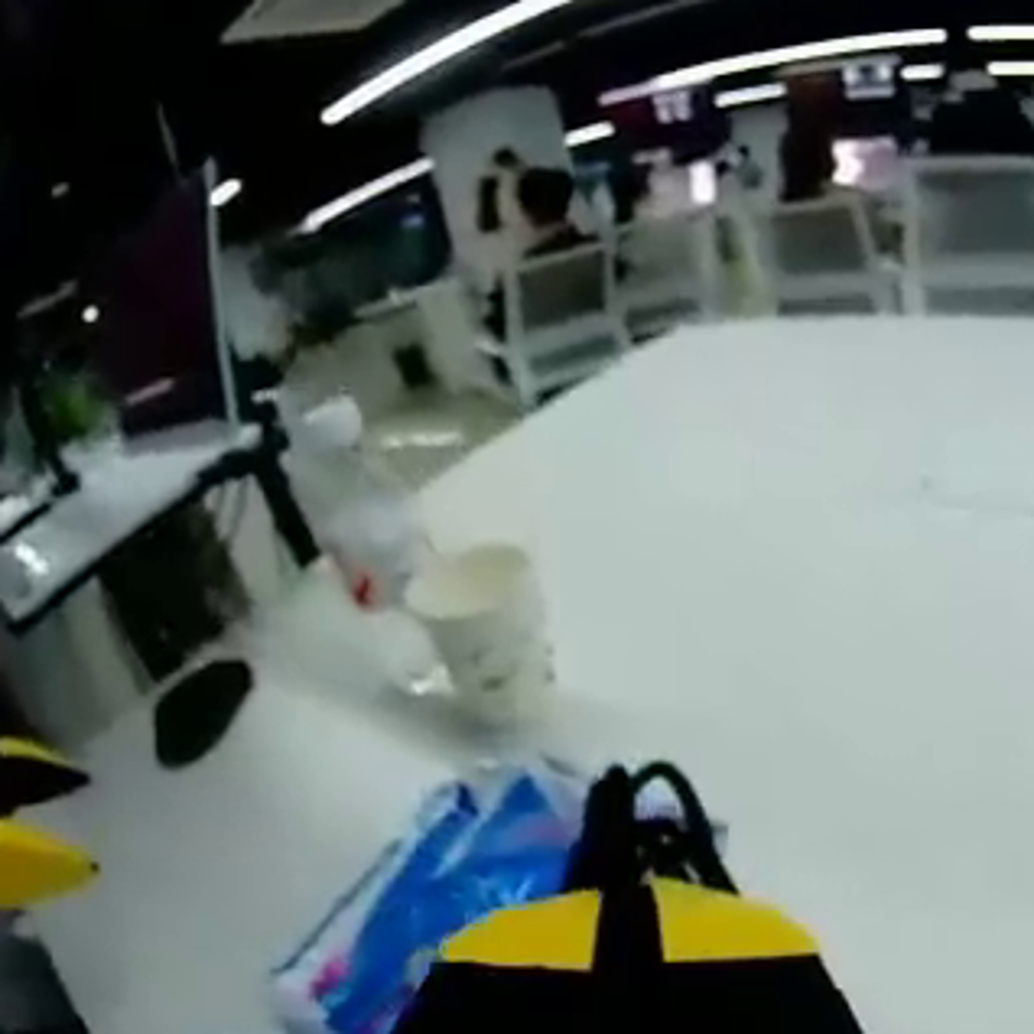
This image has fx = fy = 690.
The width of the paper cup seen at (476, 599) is 5.6 cm.
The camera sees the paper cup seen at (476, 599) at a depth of 34.9 cm.
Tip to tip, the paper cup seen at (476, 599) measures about 9.2 cm.
